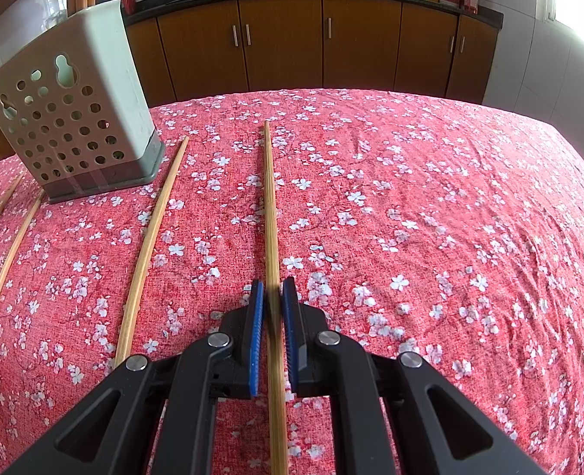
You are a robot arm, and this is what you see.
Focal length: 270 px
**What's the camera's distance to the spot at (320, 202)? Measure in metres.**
0.171 metres, roughly.

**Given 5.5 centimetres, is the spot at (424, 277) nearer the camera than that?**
no

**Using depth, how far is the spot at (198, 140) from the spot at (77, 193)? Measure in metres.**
approx 0.124 metres

